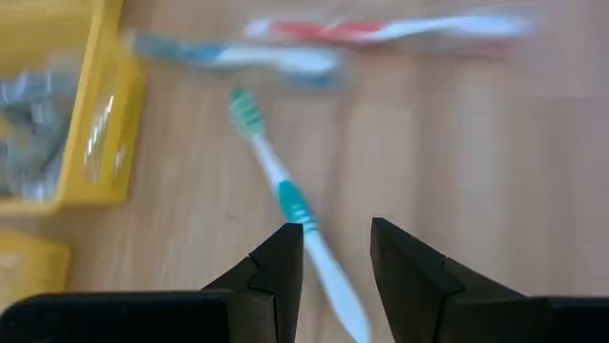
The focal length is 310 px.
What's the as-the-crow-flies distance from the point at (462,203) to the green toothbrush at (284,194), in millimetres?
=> My estimate is 101 mm.
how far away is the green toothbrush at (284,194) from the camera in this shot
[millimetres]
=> Roughly 183 mm.
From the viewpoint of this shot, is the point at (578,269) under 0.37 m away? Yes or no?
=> Yes
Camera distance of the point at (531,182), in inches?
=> Roughly 6.7 in from the viewpoint.
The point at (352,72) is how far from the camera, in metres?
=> About 0.199 m.
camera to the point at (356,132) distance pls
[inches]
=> 7.5 in.
